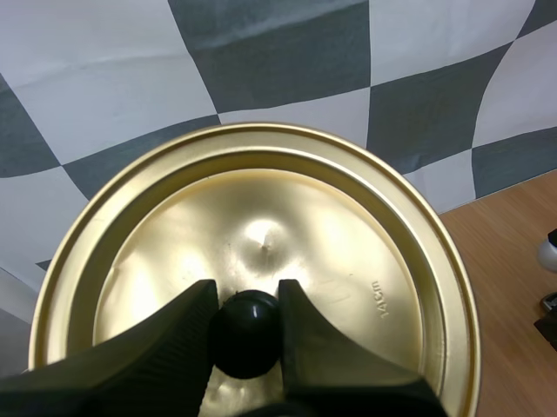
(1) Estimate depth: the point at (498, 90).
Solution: 40.2 centimeters.
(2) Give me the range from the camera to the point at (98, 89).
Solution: 30.0 centimeters.
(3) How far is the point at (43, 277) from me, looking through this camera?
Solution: 46.0 centimeters.
